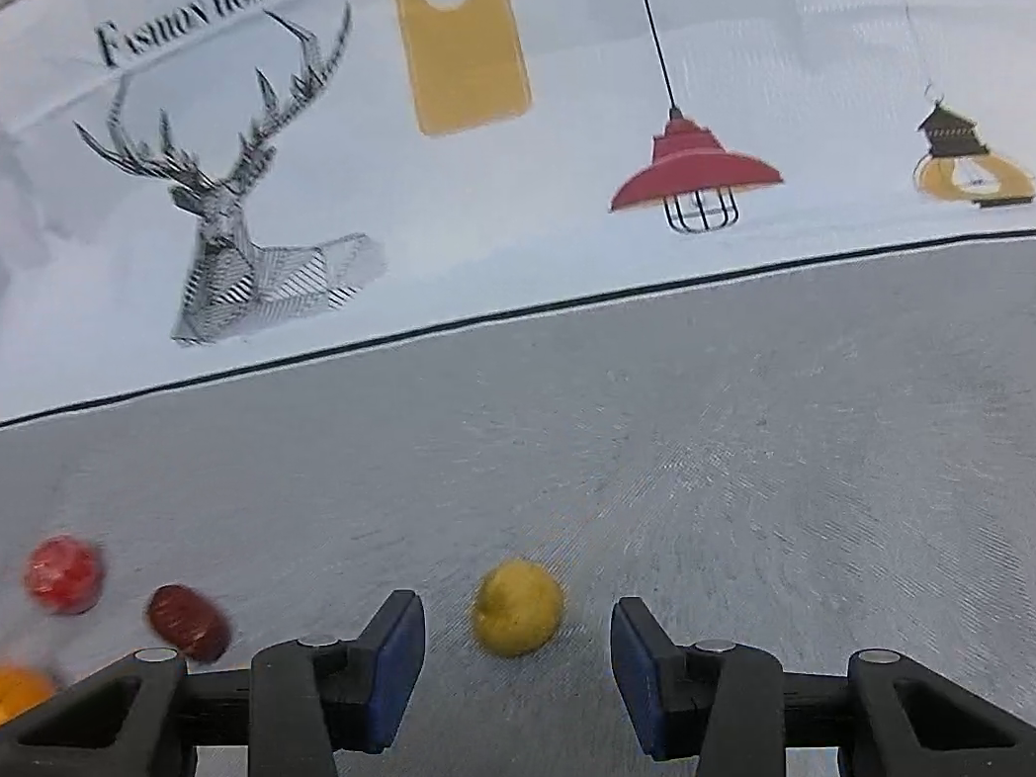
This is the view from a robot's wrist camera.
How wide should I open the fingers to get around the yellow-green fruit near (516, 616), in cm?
2.4 centimetres
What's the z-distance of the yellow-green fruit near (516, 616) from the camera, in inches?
7.9 inches
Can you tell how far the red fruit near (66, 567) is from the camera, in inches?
9.8 inches
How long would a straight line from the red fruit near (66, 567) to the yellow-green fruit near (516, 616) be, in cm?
18.3 centimetres
